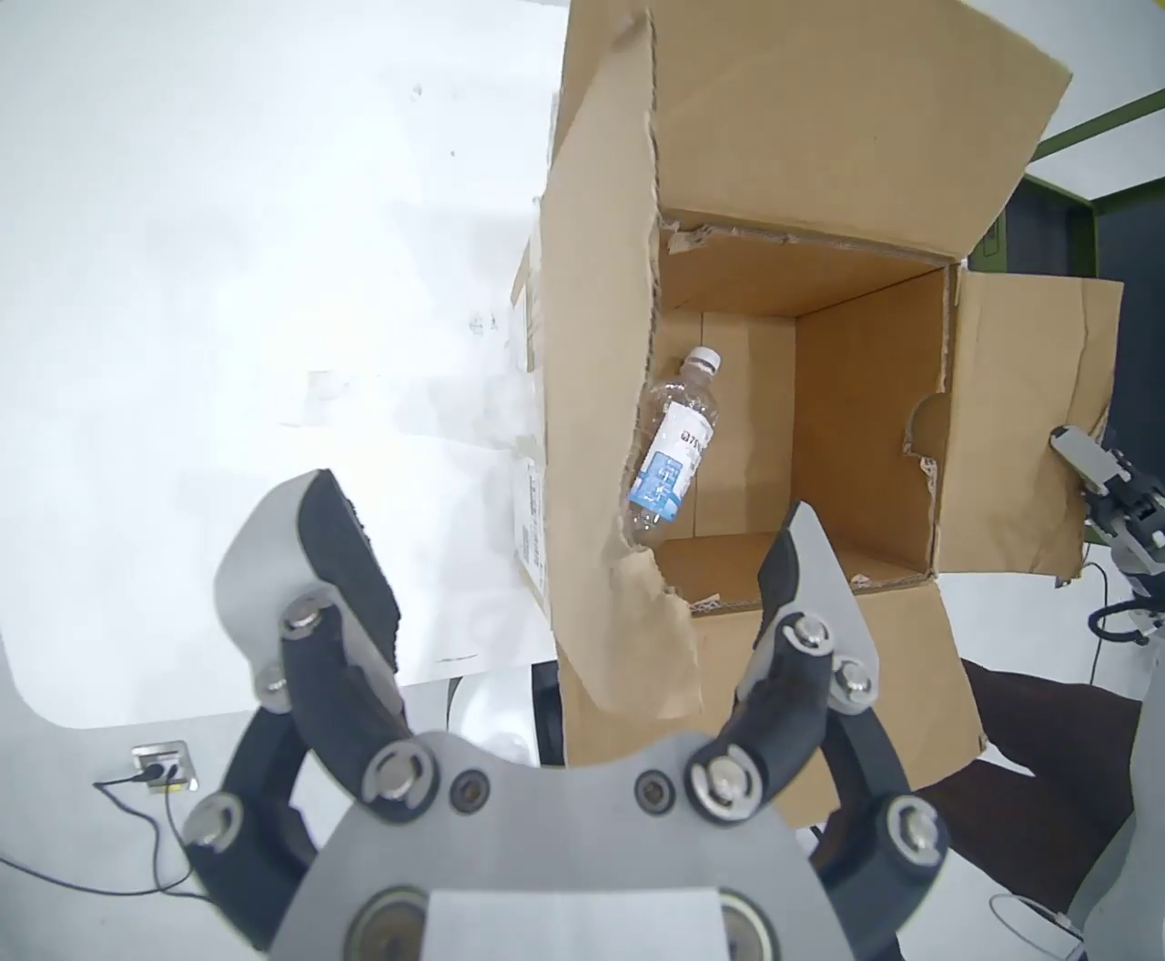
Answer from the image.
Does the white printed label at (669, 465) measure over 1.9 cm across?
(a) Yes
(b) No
(a) Yes
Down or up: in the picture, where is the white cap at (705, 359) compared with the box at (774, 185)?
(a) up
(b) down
(b) down
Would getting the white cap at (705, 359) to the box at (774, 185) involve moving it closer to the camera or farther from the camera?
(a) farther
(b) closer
(b) closer
